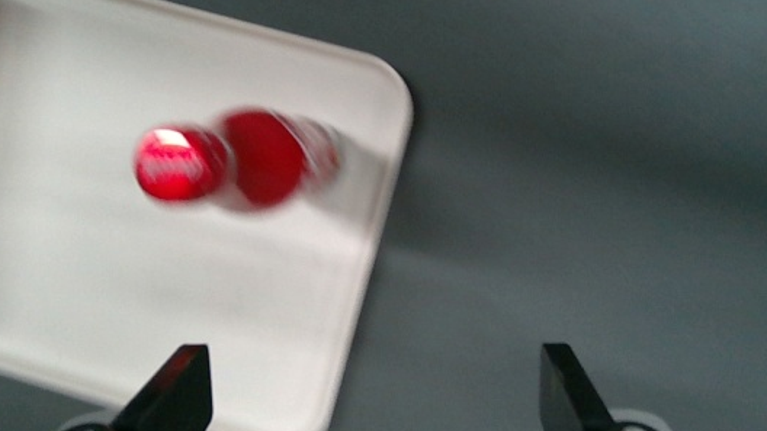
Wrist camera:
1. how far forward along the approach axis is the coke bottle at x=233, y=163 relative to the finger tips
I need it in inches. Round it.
3 inches
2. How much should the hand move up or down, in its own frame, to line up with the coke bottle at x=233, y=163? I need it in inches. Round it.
2 inches up
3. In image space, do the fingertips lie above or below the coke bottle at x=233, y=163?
Below
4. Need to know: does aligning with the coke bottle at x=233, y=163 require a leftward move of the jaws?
Yes
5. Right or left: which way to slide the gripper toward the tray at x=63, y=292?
Left
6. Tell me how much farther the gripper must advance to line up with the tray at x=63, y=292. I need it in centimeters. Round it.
21 centimeters
